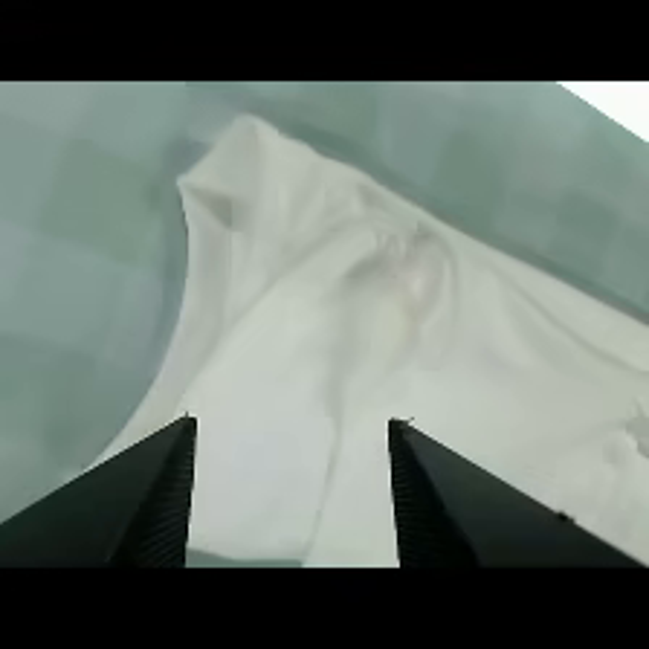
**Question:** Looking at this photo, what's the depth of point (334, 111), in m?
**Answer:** 0.315

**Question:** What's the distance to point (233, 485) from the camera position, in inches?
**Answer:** 12.2

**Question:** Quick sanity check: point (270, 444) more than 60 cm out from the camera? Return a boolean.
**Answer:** False

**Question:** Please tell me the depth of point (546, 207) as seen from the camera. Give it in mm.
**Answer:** 367

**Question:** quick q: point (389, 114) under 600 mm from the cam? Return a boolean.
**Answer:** True

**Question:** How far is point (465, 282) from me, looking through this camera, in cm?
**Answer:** 35.0

